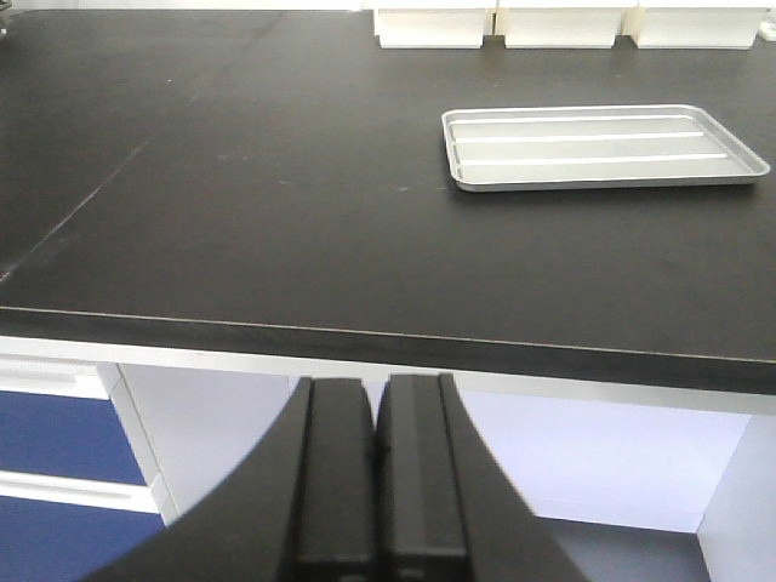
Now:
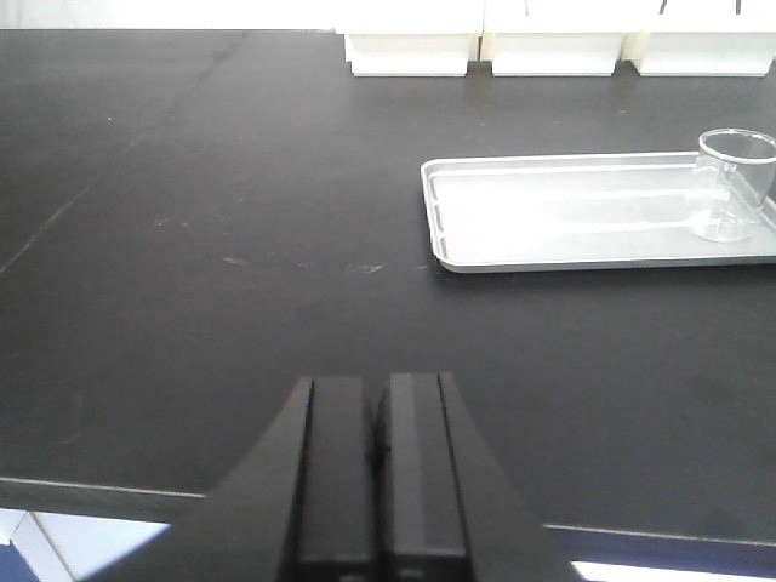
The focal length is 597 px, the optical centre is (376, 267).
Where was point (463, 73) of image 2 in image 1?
[479, 45]
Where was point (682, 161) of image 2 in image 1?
[667, 113]
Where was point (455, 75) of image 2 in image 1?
[472, 47]
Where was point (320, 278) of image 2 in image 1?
[358, 195]
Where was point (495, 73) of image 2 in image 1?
[508, 45]
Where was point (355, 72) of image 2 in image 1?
[383, 44]
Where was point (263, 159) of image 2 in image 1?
[305, 111]
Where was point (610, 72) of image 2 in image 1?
[610, 45]
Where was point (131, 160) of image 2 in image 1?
[193, 112]
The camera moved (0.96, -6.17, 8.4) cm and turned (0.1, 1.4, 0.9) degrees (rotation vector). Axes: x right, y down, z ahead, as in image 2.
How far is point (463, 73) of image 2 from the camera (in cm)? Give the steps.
Same point in image 1: (479, 45)
Lens distortion: small
Without the rotation = (479, 45) rotated by (-0.1, -1.4, -0.9) degrees = (461, 46)
Parallax in y = 46 − 73 = -27 px
Pixels from centre = 46 − 267 = -221 px
Depth = (focal length × move down − pixels from centre × move ahead) ÷ parallax = (597 × (-6.17) − (-221) × 8.4) ÷ (-27) = (-3683.49 − (-1856.4)) ÷ (-27) = -1827.09 ÷ (-27) = 67.7 cm
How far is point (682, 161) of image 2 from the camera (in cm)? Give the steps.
Same point in image 1: (667, 113)
Lens distortion: small
Without the rotation = (667, 113) rotated by (-0.1, -1.4, -0.9) degrees = (647, 111)
Parallax in y = 111 − 161 = -50 px
Pixels from centre = 111 − 267 = -156 px
Depth = (focal length × move down − pixels from centre × move ahead) ÷ parallax = (597 × (-6.17) − (-156) × 8.4) ÷ (-50) = (-3683.49 − (-1310.4)) ÷ (-50) = -2373.09 ÷ (-50) = 47.5 cm
